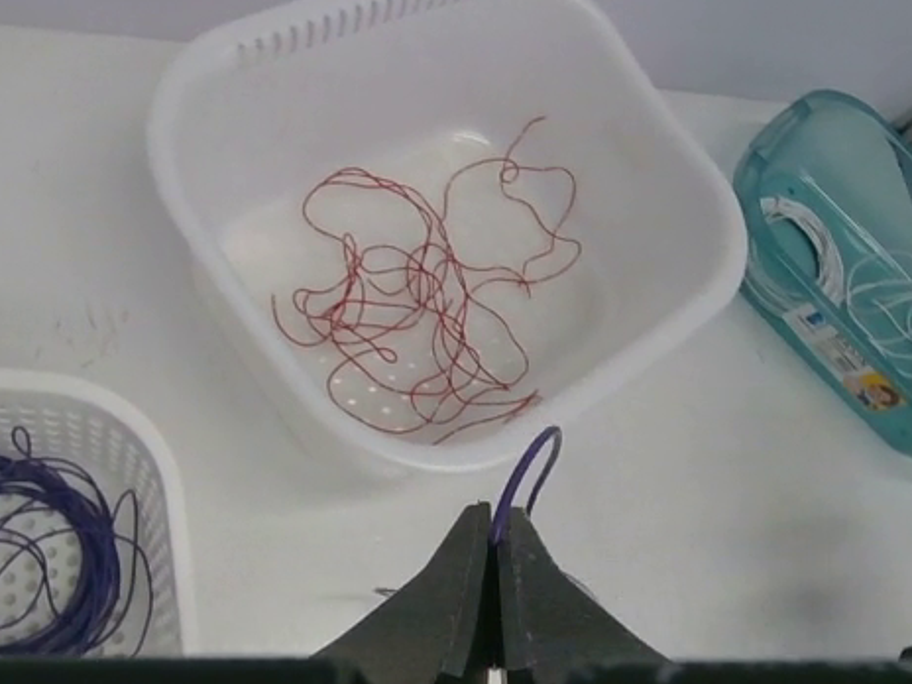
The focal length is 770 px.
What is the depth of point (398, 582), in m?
0.521
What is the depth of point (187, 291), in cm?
52.2
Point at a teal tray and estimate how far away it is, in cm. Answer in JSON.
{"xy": [832, 154], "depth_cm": 77.7}
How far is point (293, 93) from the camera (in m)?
0.486
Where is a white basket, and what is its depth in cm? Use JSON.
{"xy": [407, 75], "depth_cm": 54.8}
